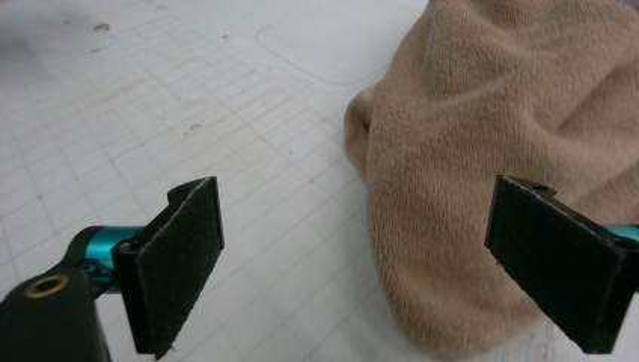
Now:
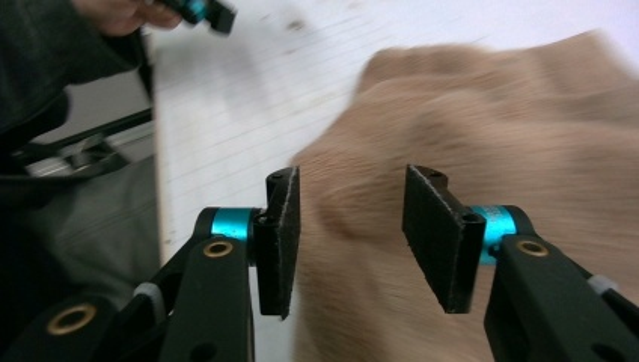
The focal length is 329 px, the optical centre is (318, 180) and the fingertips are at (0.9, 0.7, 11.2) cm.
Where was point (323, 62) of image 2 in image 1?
[129, 57]
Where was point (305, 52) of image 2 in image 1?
[112, 48]
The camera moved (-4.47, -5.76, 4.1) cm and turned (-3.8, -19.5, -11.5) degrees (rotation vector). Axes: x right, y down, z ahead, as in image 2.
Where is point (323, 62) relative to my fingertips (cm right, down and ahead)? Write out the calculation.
Same point in image 1: (129, 57)
Lens distortion: small
Corrected for the turn = (129, 57) rotated by (3.8, 19.5, 11.5) degrees = (281, 25)
Disparity in x = 281 − 323 = -42 px
Pixels from centre = 281 − 318 = -37 px
Depth = (focal length × move right − pixels from centre × move ahead) ÷ disparity = (329 × (-4.47) − (-37) × 4.1) ÷ (-42) = (-1470.63 − (-151.7)) ÷ (-42) = -1318.93 ÷ (-42) = 31.4 cm
Right of the camera = (x − centre x) × depth ÷ focal length = (323 − 318) × 31.4 ÷ 329 = 0.5 cm
Down from the camera = (y − centre y) × depth ÷ focal length = (62 − 180) × 31.4 ÷ 329 = -11.3 cm
From the fingertips = (right, down, depth) − fingertips = (0.5, -11.3, 31.4) − (0.9, 0.7, 11.2) = (-0.4, -12.0, 20.2) cm
Would closing now pinch that exact spot? no
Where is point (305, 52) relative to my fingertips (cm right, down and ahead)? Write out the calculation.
Same point in image 1: (112, 48)
Lens distortion: small
Corrected for the turn = (112, 48) rotated by (3.8, 19.5, 11.5) degrees = (269, 15)
Disparity in y = 15 − 52 = -37 px
Pixels from centre = 15 − 180 = -165 px
Depth = (focal length × move down − pixels from centre × move ahead) ÷ disparity = (329 × (-5.76) − (-165) × 4.1) ÷ (-37) = (-1895.04 − (-676.5)) ÷ (-37) = -1218.54 ÷ (-37) = 32.9 cm
Right of the camera ≈ -1.4 cm
Down from the camera ≈ -13.0 cm
From the fingertips = (right, down, depth) − fingertips = (-1.4, -13.0, 32.9) − (0.9, 0.7, 11.2) = (-2.3, -13.7, 21.7) cm
Would closing now pinch that exact spot? no
